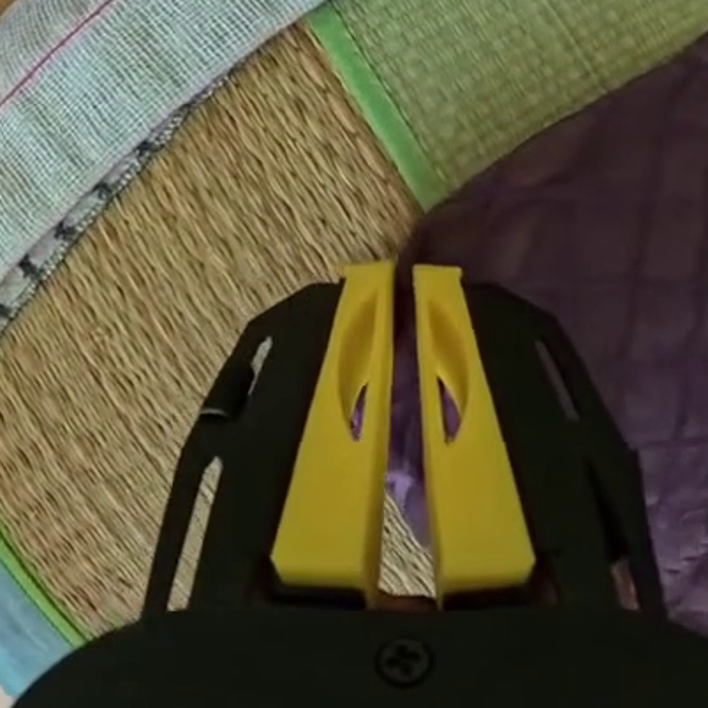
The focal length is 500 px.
1. Need depth of the spot at pixel (50, 578) from the camera. Tell me briefly.
The spot at pixel (50, 578) sits 22.5 cm from the camera.
2. Which lies at the greater depth: the spot at pixel (261, 97) or the spot at pixel (48, 638)? Answer in a sentence.
From the camera's viewpoint, the farther of the spot at pixel (261, 97) and the spot at pixel (48, 638) is the spot at pixel (48, 638).
3. how much deeper in the frame is the spot at pixel (335, 212) than the spot at pixel (633, 689)
Answer in a sentence.
Relative to the spot at pixel (633, 689), the spot at pixel (335, 212) is further back by 15.7 cm.
4. Camera distance of the spot at pixel (240, 69)? Tell me briefly.
The depth of the spot at pixel (240, 69) is 19.1 cm.
